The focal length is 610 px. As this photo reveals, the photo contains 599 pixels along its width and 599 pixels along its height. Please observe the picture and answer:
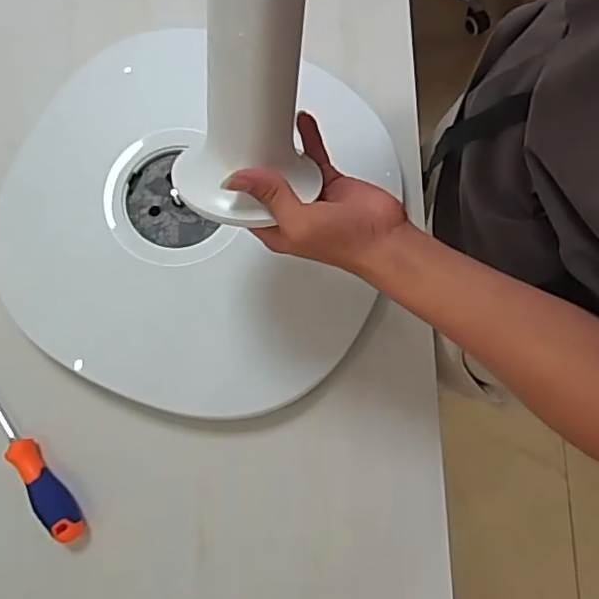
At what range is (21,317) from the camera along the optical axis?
0.56 meters

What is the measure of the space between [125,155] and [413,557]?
49.6 centimetres

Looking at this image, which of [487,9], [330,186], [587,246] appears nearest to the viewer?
[587,246]

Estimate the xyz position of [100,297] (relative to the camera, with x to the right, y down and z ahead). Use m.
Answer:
(-0.190, -0.002, 0.577)

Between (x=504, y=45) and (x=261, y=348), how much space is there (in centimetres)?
36.2

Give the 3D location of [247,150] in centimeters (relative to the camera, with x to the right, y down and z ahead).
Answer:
(-3.4, -9.7, 39.5)

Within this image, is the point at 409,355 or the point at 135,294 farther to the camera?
the point at 409,355

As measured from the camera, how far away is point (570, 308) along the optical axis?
0.41 m

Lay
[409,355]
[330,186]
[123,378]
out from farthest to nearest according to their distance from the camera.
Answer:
[409,355], [123,378], [330,186]

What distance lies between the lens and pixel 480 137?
1.649ft

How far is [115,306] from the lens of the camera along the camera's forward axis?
578mm

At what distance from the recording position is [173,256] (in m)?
0.59

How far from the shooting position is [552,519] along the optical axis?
1210mm

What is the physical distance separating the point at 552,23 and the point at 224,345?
1.299 feet

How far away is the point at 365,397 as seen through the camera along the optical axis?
70.4 centimetres

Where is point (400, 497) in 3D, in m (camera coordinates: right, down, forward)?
(0.105, 0.207, 0.642)

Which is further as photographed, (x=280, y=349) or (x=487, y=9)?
(x=487, y=9)

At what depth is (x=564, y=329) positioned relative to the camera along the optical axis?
390 mm

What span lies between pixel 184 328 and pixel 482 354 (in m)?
0.29

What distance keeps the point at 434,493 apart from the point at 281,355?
231 mm

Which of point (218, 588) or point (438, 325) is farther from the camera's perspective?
point (218, 588)

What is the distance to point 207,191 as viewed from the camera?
1.332 ft

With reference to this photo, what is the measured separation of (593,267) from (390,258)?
124 mm
